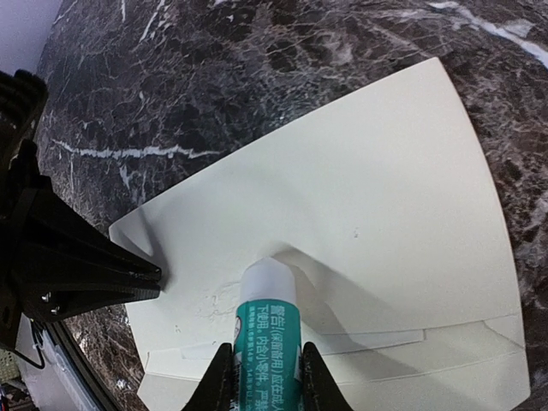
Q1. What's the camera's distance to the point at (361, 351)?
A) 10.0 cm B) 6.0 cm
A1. A

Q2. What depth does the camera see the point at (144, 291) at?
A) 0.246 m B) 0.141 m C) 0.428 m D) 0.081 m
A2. B

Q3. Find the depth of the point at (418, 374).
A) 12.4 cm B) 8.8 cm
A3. B

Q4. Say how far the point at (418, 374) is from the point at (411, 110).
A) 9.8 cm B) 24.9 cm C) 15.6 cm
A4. A

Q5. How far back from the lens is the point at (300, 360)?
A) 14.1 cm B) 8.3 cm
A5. B

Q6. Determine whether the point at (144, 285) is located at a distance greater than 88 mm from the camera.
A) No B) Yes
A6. B

